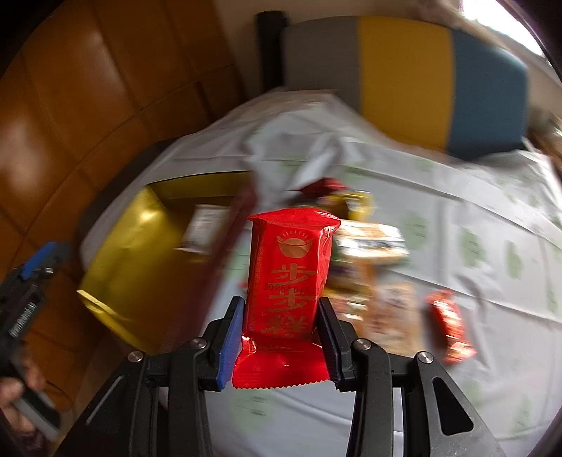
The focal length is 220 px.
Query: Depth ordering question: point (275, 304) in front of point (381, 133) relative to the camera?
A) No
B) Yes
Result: B
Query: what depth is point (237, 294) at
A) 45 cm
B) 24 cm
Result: B
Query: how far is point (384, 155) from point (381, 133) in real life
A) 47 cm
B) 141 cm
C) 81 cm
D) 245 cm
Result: A
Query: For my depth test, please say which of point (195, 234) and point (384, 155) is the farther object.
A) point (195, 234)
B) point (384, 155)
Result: B
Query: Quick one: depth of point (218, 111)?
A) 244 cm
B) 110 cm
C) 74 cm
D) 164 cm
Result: B
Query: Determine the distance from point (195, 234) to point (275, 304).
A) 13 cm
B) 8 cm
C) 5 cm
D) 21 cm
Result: D
